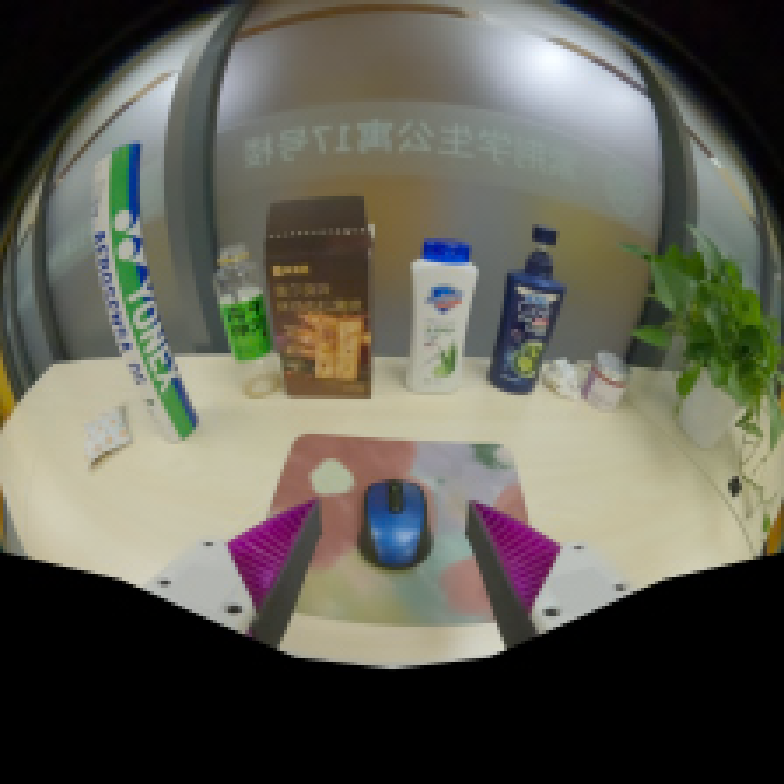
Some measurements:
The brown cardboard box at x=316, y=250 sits 0.29 metres from the camera.
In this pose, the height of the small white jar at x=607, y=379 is 0.07 metres.
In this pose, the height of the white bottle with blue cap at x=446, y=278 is 0.20 metres.
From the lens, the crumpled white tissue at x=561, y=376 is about 0.42 metres away.
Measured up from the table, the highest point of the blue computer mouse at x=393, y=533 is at 0.04 metres.
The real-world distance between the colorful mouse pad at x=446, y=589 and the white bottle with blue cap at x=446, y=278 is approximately 0.31 metres.
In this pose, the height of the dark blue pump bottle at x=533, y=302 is 0.21 metres.
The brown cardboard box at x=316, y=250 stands 0.25 metres high.
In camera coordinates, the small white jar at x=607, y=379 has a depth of 0.37 metres.
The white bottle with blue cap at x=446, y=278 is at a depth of 0.32 metres.
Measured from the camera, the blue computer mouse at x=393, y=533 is 0.23 metres away.
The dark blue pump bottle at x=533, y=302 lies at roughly 0.34 metres from the camera.
